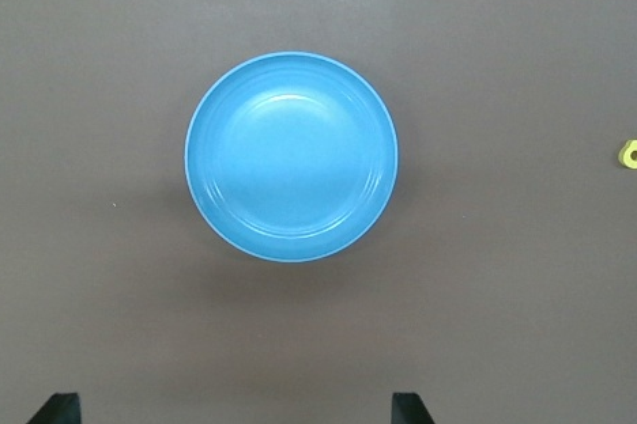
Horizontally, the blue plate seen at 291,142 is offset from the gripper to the right.
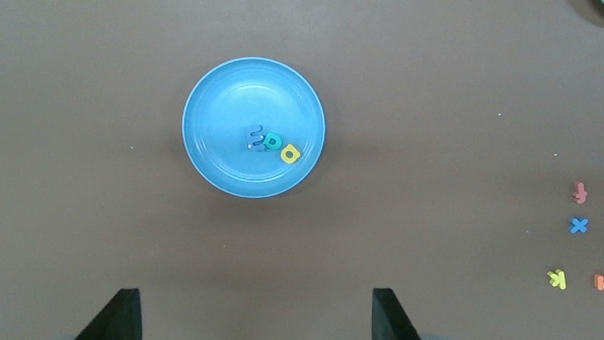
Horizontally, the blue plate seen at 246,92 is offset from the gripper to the left.
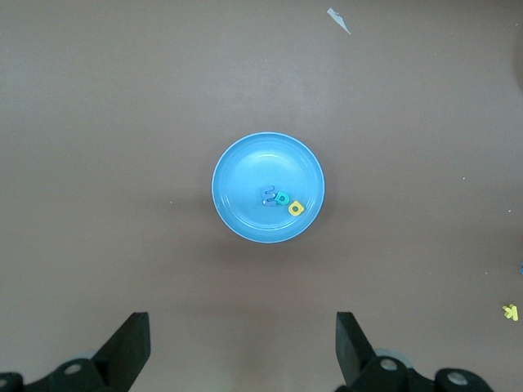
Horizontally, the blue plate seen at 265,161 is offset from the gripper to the right.
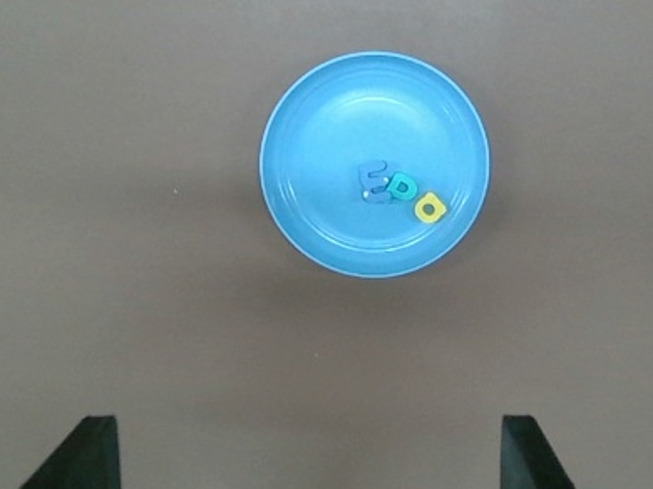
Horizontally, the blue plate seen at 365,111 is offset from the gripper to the right.
